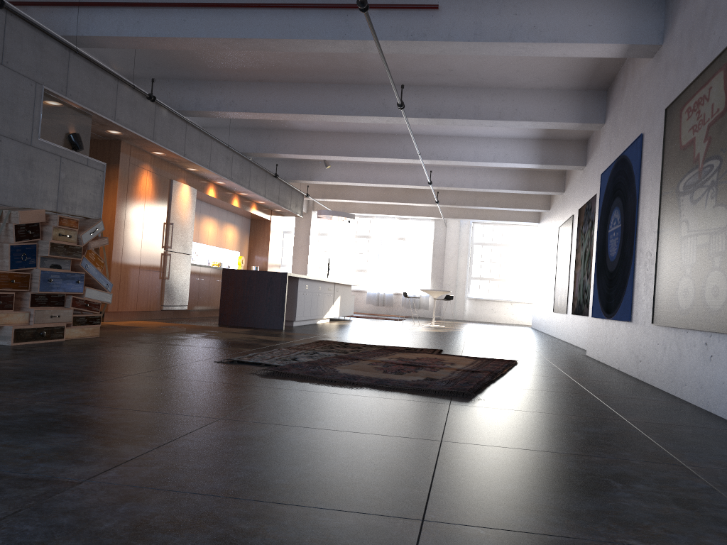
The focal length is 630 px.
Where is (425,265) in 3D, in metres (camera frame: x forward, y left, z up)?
(23.92, -1.34, 0.81)

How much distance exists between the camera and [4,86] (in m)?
6.37

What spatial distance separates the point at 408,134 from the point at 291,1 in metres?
5.81

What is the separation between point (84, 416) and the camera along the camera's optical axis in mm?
2979

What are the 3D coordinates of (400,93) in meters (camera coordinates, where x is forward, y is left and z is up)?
(9.78, -0.15, 3.00)

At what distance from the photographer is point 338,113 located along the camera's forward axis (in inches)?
390

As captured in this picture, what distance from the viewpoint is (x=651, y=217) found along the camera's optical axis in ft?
21.2

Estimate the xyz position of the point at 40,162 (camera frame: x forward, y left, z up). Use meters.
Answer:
(6.96, 3.88, 1.37)

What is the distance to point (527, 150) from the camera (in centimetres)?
1234

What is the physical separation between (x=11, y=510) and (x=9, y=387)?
2134 millimetres

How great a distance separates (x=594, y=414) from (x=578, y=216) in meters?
9.15

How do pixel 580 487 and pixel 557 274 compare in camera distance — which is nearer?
pixel 580 487

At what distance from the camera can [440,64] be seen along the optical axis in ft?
28.9

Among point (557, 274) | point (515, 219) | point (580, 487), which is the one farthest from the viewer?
point (515, 219)

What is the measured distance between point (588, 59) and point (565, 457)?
6.83 metres

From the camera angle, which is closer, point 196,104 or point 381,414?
point 381,414

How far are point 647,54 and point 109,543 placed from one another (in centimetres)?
699

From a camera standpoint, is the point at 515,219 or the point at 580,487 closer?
the point at 580,487

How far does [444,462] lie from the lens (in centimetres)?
260

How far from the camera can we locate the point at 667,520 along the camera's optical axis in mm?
2054

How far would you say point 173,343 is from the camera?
6866 millimetres

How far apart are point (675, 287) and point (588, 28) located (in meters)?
2.96

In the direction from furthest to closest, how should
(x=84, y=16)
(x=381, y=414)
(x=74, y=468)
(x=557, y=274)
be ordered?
1. (x=557, y=274)
2. (x=84, y=16)
3. (x=381, y=414)
4. (x=74, y=468)
